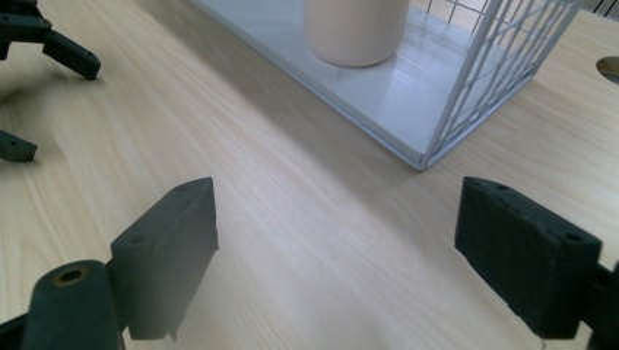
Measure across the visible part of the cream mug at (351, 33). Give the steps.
Physical size ≈ 7.7 cm
Endpoints: (305, 33), (403, 33)
Size in pixels = 403 - 305 = 98 px
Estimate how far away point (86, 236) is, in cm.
19.0
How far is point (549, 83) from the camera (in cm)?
26.9
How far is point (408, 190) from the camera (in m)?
0.206
